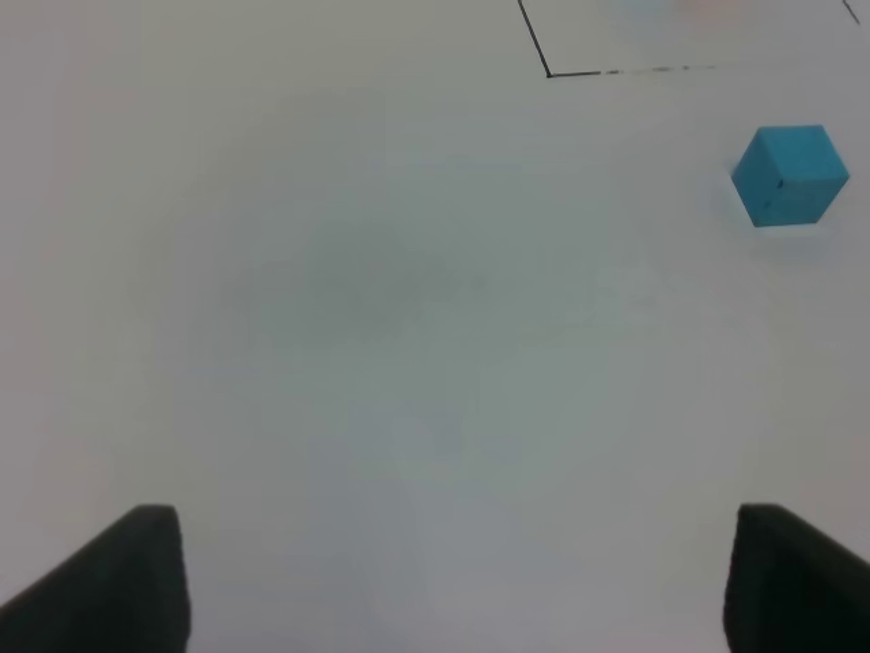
Query: Am I, at my fingertips, closer than 74cm to the blue cube?
Result: Yes
